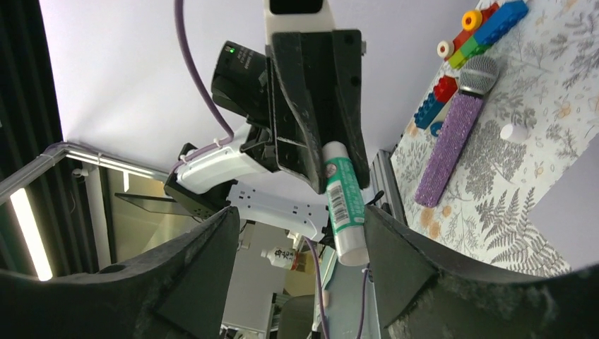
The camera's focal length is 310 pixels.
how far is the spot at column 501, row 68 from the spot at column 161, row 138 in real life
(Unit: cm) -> 85.4 centimeters
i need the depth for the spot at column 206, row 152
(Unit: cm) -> 46.2 centimeters
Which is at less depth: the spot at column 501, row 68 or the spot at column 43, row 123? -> The spot at column 501, row 68
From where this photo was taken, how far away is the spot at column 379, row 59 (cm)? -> 71.6 centimeters
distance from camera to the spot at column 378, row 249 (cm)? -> 11.6 centimeters
